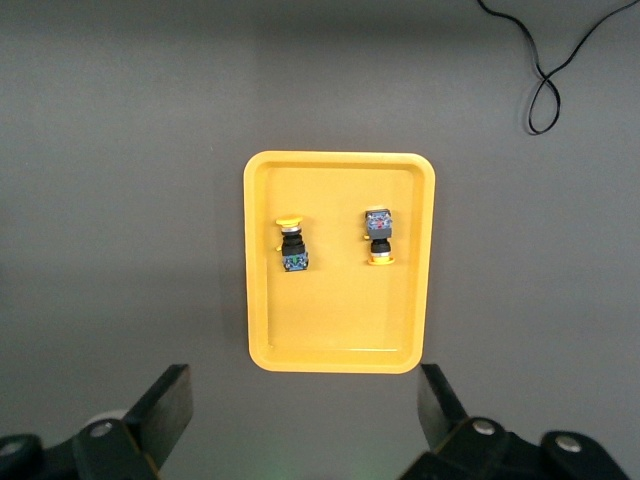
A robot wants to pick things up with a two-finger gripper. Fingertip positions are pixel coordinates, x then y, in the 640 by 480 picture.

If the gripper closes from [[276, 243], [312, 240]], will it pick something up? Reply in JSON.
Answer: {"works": true}

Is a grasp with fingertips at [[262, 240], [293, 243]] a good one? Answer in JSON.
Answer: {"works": false, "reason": "finger_hits_object"}

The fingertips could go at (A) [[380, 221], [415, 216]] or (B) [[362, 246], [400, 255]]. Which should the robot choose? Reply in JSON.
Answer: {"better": "B", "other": "finger_hits_object"}

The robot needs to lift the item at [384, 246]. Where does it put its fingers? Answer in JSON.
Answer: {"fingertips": [[360, 237], [395, 233]]}

